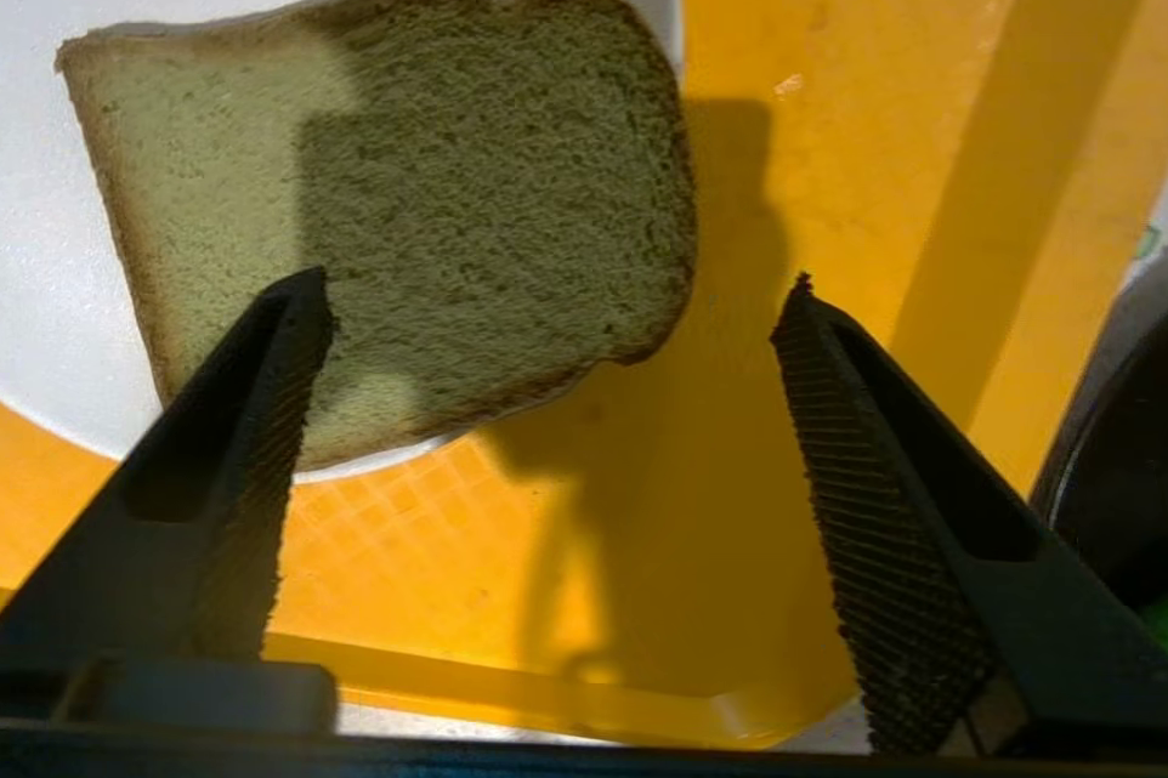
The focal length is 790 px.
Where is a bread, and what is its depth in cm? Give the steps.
Position in the image: (413, 132)
Edge pixels: (124, 263), (689, 167)
Apparent span = √((689 − 124)² + (263 − 167)²) = 573 px
Physical span ≈ 12.4 cm
Depth = focal length × physical span ÷ apparent span = 790 × 12.4 ÷ 573 = 17.1 cm
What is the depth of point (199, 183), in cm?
16.5
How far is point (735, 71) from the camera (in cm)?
20.4
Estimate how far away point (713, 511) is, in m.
0.238
